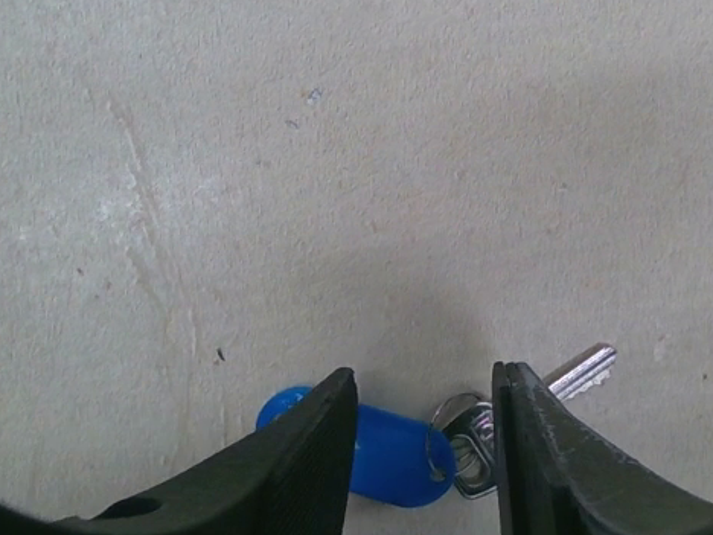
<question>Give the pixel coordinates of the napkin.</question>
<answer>Not in view.</answer>
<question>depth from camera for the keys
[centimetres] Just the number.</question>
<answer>15.9</answer>
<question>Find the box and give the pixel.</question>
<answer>Can't see any box.</answer>
